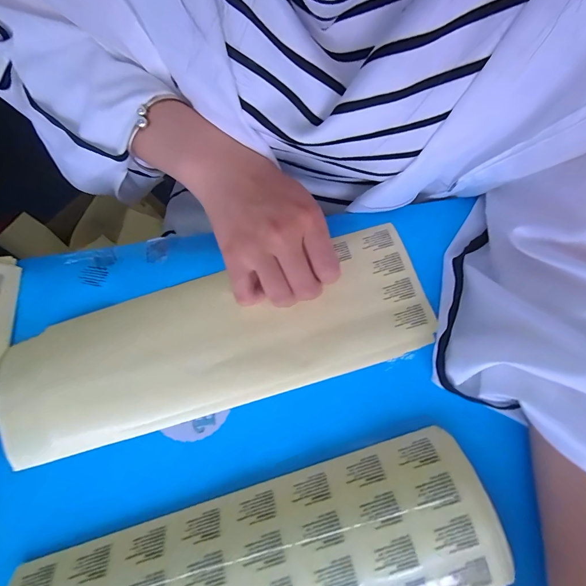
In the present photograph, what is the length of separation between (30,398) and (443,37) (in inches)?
13.59

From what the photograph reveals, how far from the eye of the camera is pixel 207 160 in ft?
0.75

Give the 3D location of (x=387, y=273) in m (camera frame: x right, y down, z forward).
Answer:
(0.078, -0.016, 0.265)

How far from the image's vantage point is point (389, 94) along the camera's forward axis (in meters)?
0.17

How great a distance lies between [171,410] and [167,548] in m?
0.08

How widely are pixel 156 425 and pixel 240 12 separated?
268 mm

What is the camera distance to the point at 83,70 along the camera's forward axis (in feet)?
0.75

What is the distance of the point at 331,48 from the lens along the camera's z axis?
7.56 inches

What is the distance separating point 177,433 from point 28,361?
5.18 inches

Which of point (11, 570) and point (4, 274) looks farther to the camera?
point (4, 274)

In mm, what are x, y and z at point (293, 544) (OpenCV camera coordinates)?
(0, 155, 200)

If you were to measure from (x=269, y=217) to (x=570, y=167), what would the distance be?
0.18 meters

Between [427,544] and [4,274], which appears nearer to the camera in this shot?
[427,544]

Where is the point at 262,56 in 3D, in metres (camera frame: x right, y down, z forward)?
(-0.018, -0.135, 0.180)

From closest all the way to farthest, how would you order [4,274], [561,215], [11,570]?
[561,215]
[11,570]
[4,274]

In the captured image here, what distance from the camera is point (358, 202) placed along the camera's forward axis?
0.925 feet

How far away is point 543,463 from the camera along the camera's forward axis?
225 millimetres

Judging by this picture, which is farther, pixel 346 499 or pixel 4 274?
pixel 4 274

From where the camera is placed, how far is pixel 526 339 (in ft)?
0.65

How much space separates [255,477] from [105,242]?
841mm

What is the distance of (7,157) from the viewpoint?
900 millimetres

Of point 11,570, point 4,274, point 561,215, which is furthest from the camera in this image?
point 4,274

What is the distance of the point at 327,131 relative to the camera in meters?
0.19
